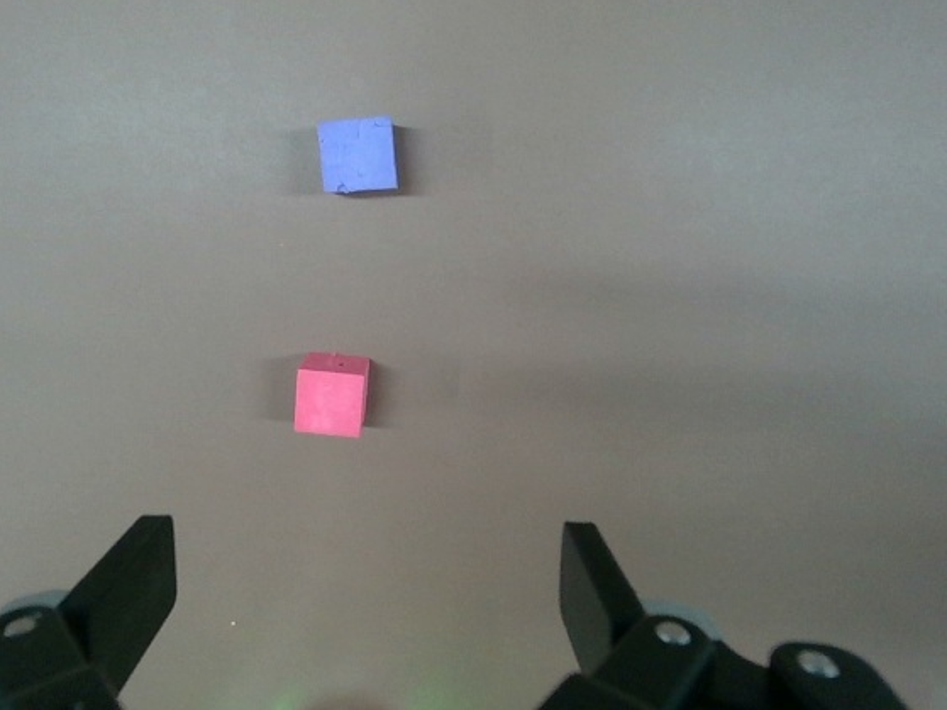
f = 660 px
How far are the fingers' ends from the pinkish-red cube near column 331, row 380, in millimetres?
approx. 424 mm
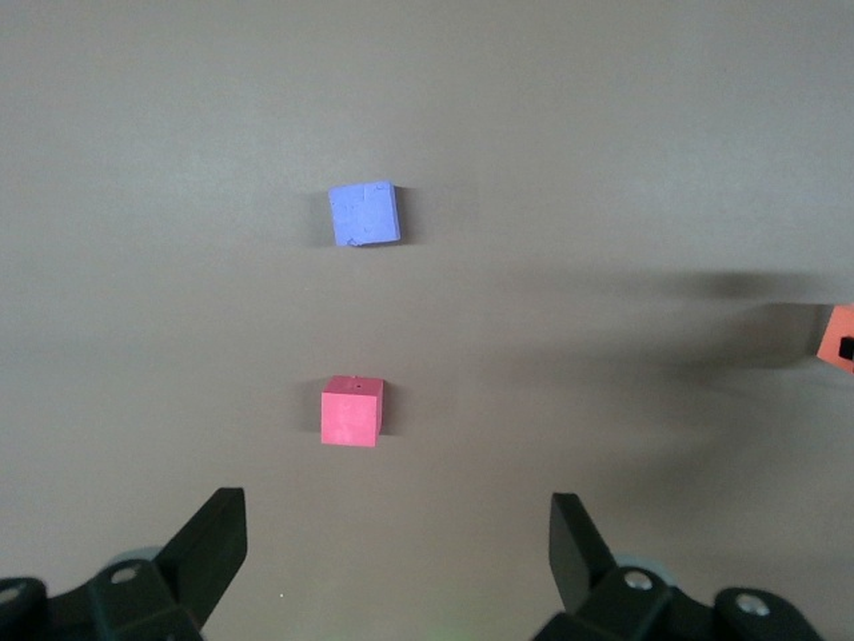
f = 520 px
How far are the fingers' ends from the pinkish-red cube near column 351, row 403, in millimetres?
approx. 399 mm
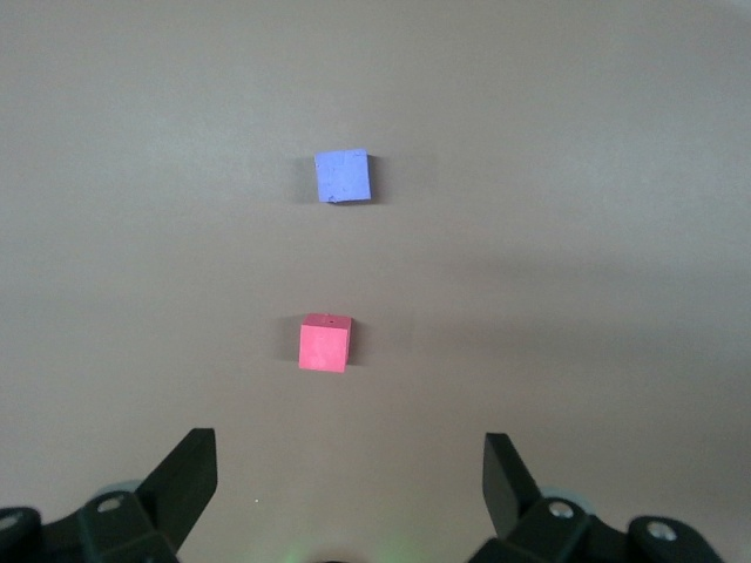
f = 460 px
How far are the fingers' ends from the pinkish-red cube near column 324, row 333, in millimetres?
approx. 421 mm
